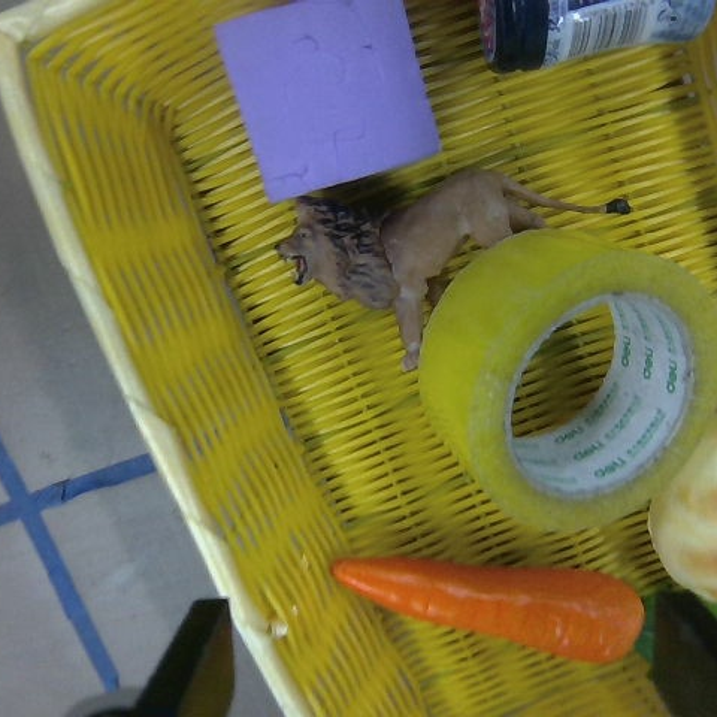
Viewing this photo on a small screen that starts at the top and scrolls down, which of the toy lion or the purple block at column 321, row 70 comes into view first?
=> the purple block
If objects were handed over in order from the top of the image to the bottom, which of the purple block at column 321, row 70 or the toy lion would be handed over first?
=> the purple block
